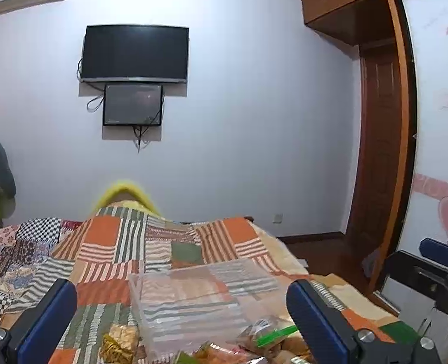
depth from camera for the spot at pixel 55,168 1.494 m
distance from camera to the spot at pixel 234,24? 1.742 m
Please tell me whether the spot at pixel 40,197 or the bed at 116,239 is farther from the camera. The spot at pixel 40,197
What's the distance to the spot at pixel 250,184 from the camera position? 2.033 m
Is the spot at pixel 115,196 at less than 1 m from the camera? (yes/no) No
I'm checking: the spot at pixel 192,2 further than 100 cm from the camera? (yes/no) Yes
